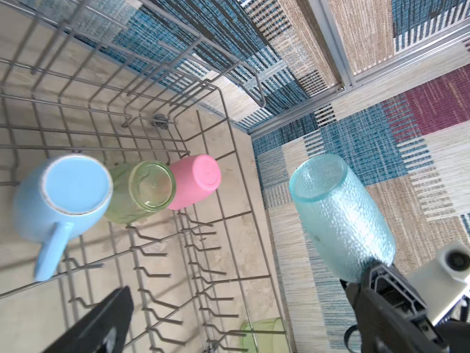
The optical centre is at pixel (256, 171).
How far and in which direction is the light-blue mug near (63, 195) from the gripper's fingertips? Give it as x, y, z in cm using camera axes x right, y down, z forward. Answer: (-16.1, -2.7, 11.6)
